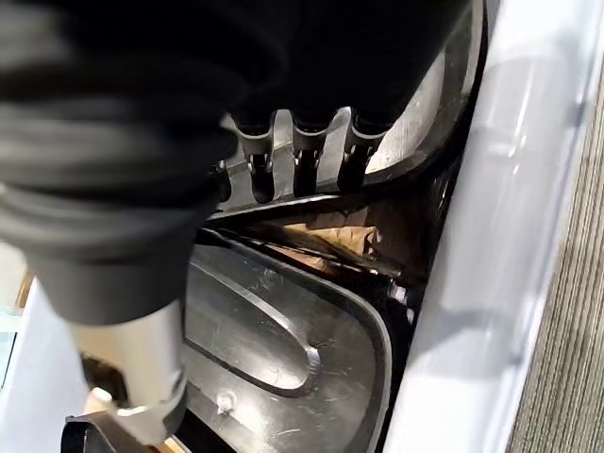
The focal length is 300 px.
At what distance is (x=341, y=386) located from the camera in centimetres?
15.7

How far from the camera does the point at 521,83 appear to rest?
0.384 feet

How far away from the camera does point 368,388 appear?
147 millimetres

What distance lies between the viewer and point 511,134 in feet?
0.383

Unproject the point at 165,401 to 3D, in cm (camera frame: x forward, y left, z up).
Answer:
(7.9, 3.2, -4.3)

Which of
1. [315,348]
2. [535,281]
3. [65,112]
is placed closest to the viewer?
[65,112]

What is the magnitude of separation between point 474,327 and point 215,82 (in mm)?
121

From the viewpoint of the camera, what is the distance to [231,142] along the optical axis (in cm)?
6.4

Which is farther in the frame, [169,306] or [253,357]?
[253,357]

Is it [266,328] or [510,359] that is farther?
[266,328]

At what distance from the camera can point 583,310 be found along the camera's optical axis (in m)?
0.535

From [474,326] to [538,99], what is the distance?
91mm

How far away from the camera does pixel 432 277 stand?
12.9 centimetres

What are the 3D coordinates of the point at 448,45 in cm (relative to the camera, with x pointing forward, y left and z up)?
(14.4, -7.7, 9.4)

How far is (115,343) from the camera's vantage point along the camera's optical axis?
6.5cm

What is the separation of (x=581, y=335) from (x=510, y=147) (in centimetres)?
63.7

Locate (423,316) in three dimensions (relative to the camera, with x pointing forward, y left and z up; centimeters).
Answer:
(12.8, -5.8, -3.2)

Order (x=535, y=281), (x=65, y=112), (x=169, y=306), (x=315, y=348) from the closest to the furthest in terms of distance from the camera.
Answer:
1. (x=65, y=112)
2. (x=169, y=306)
3. (x=535, y=281)
4. (x=315, y=348)

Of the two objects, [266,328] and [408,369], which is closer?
[408,369]

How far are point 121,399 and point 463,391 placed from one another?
4.56 inches

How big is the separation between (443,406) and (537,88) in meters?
0.128

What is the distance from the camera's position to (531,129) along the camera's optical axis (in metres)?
0.114

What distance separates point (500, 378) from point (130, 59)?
0.471ft
